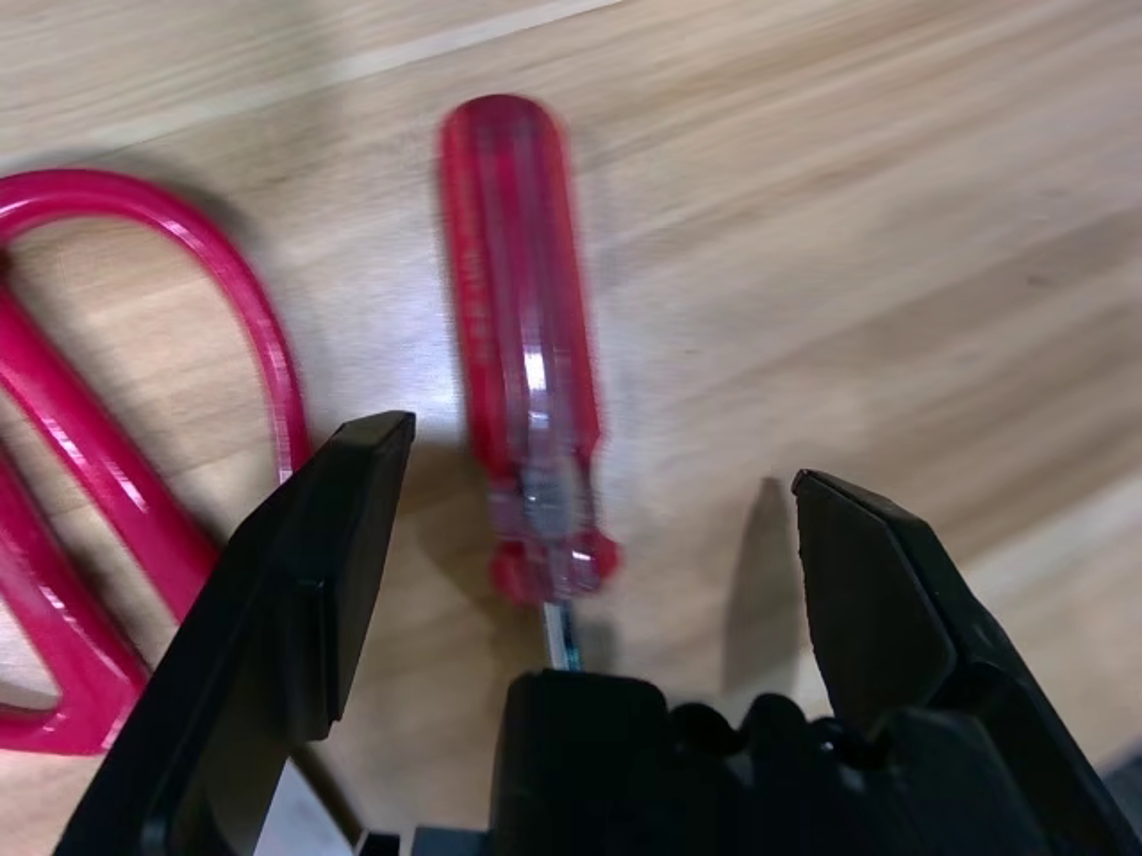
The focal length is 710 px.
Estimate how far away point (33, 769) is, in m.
0.12
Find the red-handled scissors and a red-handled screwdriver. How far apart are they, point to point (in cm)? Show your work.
Red-handled scissors: pixel (111, 466), depth ~ 12.1 cm
Red-handled screwdriver: pixel (523, 393), depth ~ 11.7 cm
Gap across the image ~ 7.2 cm
Depth gap = 12.1 - 11.7 = 0.4 cm
Total distance = sqrt(gap across the image**2 + depth gap**2) = sqrt(7.2**2 + 0.4**2) = 7.2 cm
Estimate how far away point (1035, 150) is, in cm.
15.9
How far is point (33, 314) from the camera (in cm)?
12.8
